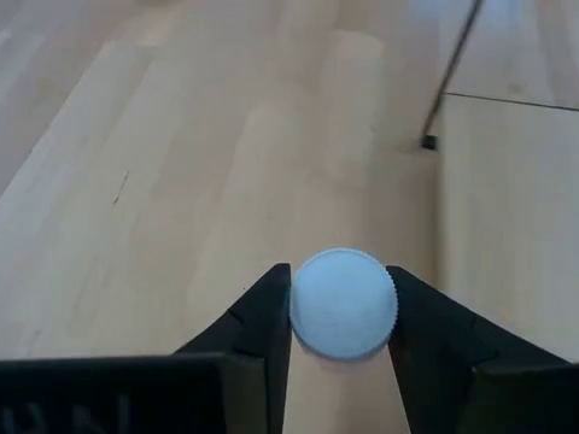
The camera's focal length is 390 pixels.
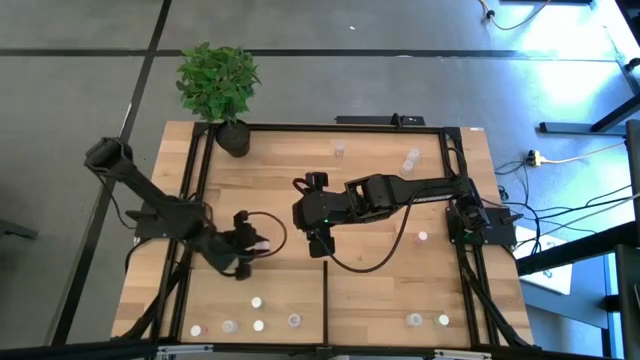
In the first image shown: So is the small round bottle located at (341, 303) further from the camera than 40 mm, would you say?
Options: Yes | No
Yes
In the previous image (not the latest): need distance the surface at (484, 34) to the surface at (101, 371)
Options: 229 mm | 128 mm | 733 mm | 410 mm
410 mm
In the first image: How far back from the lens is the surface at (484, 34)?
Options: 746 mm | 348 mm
348 mm
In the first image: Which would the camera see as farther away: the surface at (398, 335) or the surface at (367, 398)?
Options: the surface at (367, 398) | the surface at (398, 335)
the surface at (367, 398)
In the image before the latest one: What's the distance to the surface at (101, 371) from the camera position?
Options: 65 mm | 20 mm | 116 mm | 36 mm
36 mm
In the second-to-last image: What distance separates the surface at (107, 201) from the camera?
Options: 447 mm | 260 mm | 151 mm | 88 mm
260 mm
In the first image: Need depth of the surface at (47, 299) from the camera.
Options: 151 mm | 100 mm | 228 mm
228 mm
